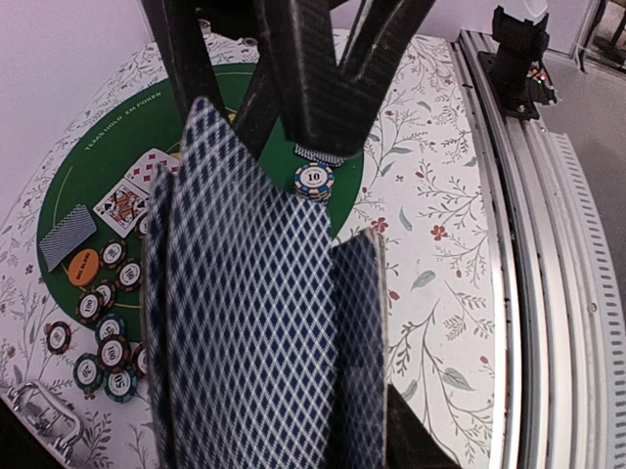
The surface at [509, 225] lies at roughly 345mm from the camera.
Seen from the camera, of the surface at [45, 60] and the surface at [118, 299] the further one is the surface at [45, 60].
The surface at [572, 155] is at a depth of 374mm.
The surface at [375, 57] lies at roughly 62mm from the camera.
